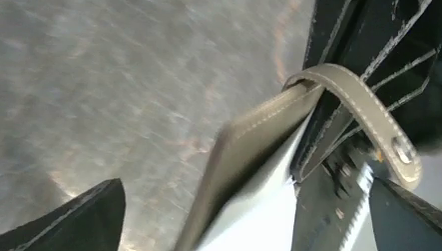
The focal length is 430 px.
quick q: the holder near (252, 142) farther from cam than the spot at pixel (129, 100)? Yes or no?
no
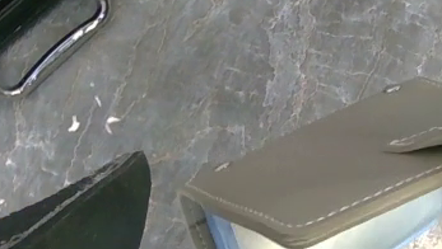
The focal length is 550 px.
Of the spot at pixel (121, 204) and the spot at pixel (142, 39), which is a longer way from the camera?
the spot at pixel (142, 39)
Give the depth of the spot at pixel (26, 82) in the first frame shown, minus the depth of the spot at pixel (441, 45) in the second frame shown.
-0.079 meters
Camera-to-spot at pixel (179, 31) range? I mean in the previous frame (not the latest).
0.415 meters
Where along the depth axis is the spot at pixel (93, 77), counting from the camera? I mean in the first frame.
0.354 meters
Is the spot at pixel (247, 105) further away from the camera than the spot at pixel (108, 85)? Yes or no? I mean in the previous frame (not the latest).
yes
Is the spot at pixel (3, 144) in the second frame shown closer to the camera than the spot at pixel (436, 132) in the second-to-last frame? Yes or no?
yes
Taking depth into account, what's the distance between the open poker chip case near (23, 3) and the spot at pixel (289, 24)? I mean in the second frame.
0.182 meters
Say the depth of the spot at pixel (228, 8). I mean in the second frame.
0.417 meters
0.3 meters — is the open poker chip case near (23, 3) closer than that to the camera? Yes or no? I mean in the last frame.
no
